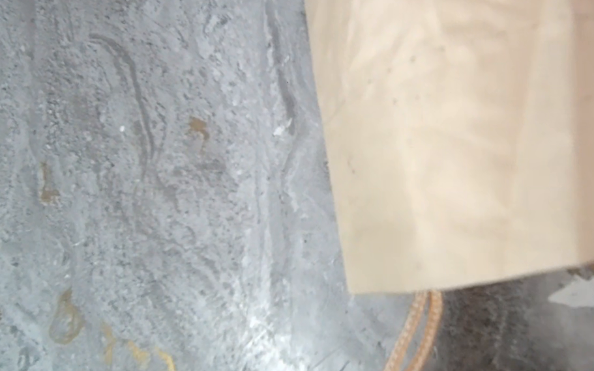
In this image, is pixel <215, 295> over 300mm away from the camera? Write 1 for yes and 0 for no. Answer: 0
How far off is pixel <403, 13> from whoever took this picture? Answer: 7.5cm
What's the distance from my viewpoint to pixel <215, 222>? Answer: 13.8cm
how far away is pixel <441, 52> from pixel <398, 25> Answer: 0.9cm
